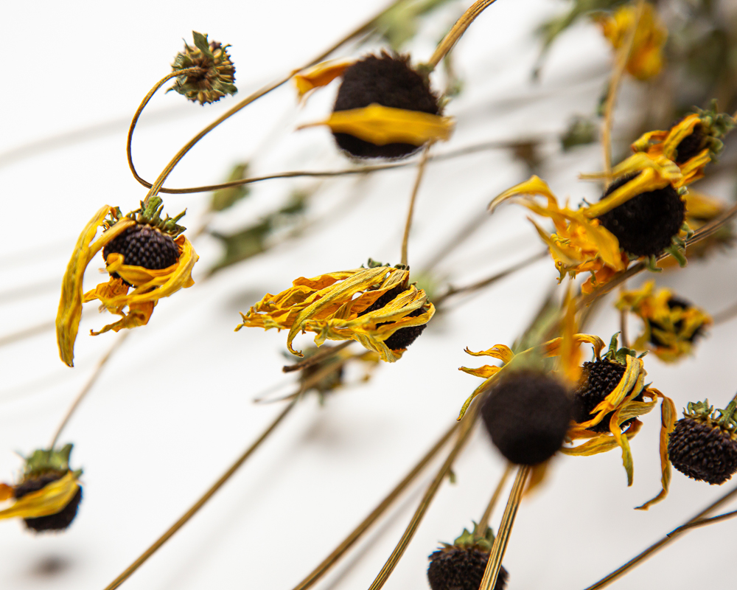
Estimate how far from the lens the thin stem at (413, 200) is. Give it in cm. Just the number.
14.2
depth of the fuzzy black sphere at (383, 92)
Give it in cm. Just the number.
12.5
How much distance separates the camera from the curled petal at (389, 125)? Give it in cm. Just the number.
10.1
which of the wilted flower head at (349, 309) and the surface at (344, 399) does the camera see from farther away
surface at (344, 399)
